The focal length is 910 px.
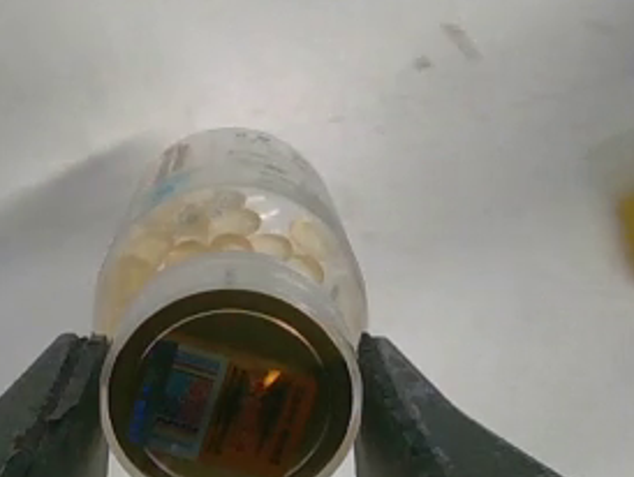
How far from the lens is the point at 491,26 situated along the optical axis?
0.311m

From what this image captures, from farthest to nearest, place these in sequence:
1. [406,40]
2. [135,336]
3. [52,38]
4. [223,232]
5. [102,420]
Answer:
[406,40]
[52,38]
[223,232]
[135,336]
[102,420]

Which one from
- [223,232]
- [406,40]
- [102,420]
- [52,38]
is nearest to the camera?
[102,420]

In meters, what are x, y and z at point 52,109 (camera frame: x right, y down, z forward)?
(-0.078, -0.038, 0.260)

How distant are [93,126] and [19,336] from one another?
66 mm

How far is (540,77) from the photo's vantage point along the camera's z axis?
12.53 inches

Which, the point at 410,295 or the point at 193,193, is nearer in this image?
the point at 193,193

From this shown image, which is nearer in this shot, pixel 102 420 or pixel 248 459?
pixel 102 420

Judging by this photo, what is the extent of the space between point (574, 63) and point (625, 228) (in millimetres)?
62

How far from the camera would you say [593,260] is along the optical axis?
33.0cm

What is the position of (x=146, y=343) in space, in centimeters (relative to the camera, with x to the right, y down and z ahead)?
(-2.4, 1.5, 12.8)

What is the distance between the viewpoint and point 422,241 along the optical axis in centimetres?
30.6

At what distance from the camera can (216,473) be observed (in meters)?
0.131

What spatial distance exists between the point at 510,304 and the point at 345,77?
97 millimetres

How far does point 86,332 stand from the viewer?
0.877 ft

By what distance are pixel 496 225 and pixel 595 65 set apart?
68 millimetres

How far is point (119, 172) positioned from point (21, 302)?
0.048 meters

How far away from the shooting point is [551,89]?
12.60 inches

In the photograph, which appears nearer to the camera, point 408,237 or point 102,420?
point 102,420

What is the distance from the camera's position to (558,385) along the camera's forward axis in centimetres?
32.8

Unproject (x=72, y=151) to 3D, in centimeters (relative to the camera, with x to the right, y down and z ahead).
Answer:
(-7.2, -2.6, 26.3)

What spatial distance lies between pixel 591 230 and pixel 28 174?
19.4cm

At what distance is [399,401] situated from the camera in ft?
0.371
